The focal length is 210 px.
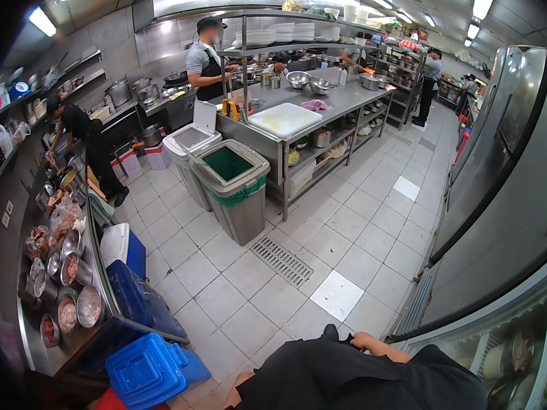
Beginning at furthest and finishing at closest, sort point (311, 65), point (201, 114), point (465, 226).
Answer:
point (311, 65) → point (201, 114) → point (465, 226)

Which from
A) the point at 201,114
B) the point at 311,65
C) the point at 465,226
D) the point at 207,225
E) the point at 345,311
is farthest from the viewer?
the point at 311,65

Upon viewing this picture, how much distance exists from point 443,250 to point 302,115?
1.382 meters

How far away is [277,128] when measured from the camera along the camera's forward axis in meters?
1.238

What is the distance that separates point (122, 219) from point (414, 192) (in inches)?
139.36

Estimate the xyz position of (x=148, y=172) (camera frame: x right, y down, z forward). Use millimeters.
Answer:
(-1991, -518, 2865)

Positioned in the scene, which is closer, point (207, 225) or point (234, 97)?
point (234, 97)

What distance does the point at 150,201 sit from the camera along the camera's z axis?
2327mm

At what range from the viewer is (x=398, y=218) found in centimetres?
194.3

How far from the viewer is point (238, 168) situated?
168.1 cm

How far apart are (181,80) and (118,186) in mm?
1902

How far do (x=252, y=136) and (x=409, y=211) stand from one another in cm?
185.9

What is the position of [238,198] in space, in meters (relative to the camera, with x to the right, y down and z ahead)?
(-0.216, -0.040, 1.282)

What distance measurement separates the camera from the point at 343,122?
226.5 centimetres

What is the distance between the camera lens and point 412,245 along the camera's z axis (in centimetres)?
169.8

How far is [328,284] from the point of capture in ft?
4.966

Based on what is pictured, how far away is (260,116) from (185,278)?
4.614 ft

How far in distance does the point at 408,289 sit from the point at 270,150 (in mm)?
1569

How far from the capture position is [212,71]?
183.2cm

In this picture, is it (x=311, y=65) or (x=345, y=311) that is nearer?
(x=345, y=311)

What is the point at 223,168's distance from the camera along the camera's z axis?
64.01 inches

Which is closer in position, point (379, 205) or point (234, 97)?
point (234, 97)

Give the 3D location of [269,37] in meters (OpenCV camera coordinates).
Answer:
(-0.057, -1.117, 1.077)
